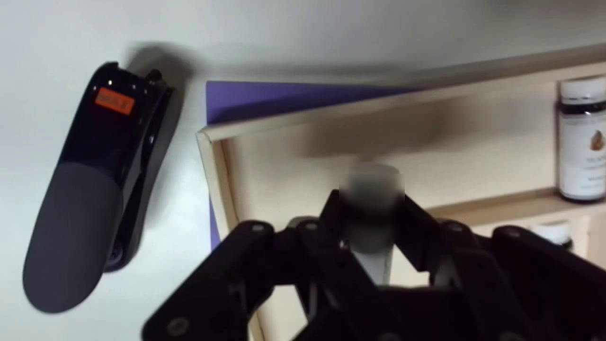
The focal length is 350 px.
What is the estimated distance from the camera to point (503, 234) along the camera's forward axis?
120mm

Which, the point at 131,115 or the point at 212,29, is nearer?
the point at 131,115

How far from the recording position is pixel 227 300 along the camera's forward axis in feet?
0.289

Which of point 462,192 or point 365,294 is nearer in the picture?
point 365,294

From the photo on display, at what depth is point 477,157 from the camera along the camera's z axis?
22.8 cm

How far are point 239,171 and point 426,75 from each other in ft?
0.423

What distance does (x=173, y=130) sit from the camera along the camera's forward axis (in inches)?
8.01

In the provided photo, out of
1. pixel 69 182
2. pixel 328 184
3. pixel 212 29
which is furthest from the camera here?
pixel 328 184

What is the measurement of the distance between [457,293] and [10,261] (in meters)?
0.262

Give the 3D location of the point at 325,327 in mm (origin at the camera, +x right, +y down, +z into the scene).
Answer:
(5, 37, 83)

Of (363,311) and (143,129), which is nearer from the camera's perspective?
(363,311)

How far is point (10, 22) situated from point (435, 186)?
0.859 ft

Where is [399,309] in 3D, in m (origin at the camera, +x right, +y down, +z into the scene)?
(0.021, 0.031, 0.077)

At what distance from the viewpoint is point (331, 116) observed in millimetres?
203

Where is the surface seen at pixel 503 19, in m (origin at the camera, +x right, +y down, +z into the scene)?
(0.119, -0.091, 0.208)

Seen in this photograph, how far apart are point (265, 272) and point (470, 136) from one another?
7.04 inches

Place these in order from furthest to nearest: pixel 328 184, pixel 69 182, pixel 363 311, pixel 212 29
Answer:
pixel 328 184 > pixel 212 29 > pixel 69 182 > pixel 363 311

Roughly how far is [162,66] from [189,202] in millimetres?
83

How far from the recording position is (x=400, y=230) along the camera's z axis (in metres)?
0.142

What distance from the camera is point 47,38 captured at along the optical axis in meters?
0.187

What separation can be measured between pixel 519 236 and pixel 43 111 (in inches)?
9.50

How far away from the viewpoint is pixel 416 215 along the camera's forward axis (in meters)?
0.136

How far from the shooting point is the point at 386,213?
0.146 meters
